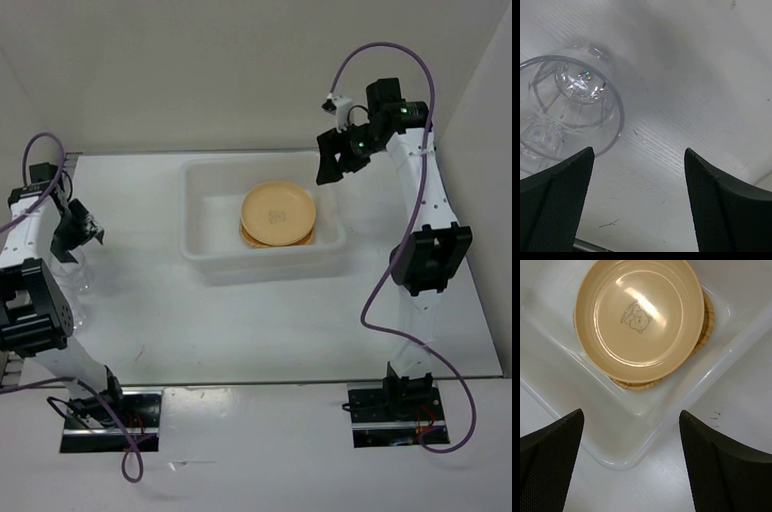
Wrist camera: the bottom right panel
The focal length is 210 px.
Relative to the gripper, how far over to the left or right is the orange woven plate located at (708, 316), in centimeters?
10.2 cm to the right.
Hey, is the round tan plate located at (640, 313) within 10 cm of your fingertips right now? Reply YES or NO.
NO.
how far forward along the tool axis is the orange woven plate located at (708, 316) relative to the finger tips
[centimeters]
18.6 cm.
